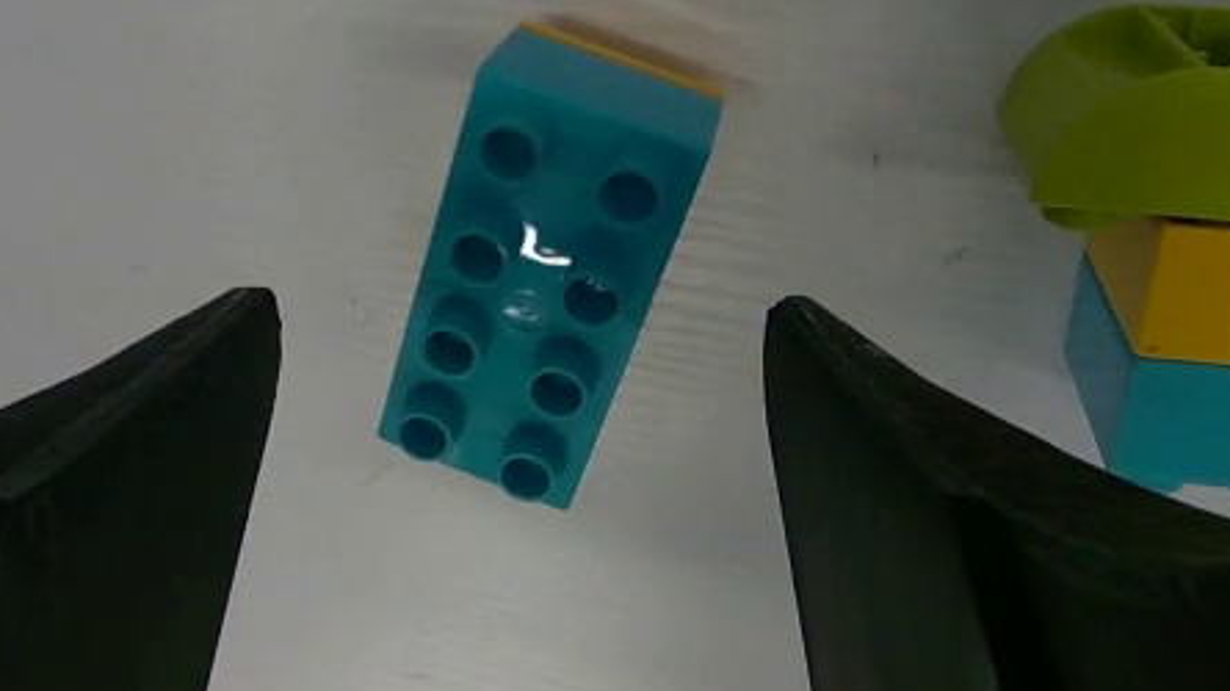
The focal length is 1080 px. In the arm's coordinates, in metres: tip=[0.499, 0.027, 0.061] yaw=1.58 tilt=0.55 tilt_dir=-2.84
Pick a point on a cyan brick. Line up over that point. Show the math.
Cyan brick: pixel (551, 266)
Where the gripper would land: (513, 317)
Gap right in the picture ≈ 0.005 m
Gap up in the picture ≈ 0.010 m
Picture right, in the arm's axes = (cos(yaw), sin(yaw)) = (cos(1.58), sin(1.58)) = (-0.009, 1.000)
Picture up, in the arm's axes = (-sin(yaw), cos(yaw)) = (-1.000, -0.009)
Move = gap right × picture right + gap up × picture up = 0.005 × (-0.009, 1.000) + 0.010 × (-1.000, -0.009) = (-0.010, 0.005) m
Target = tip + move = (0.499, 0.027) + (-0.010, 0.005) = (0.489, 0.032) m
Distance to move = √((-0.010)² + 0.005²) = 0.011 m
Lined up before moving (within 0.02 m)? 0.011 < 0.02, so yes
